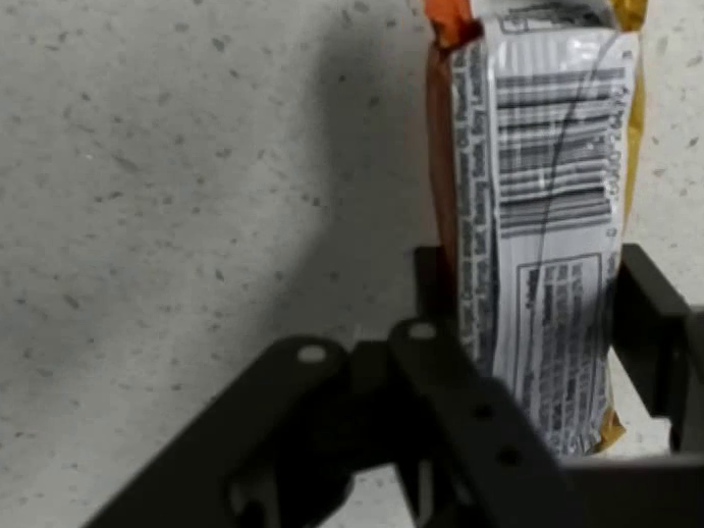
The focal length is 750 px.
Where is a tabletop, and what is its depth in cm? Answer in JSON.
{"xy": [40, 162], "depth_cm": 19.6}
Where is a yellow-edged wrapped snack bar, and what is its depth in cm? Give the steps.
Pixel: (560, 151)
Endpoints: (435, 210), (626, 195)
Size in the image = sqrt((626 - 435)^2 + (210 - 195)^2) = 192 px
Real size ≈ 3.7 cm
Distance from the camera = focal length * real size / size in the image = 750 * 3.7 / 192 = 14.5 cm
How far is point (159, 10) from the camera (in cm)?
18.3
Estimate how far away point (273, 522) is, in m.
0.10
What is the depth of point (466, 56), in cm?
13.1
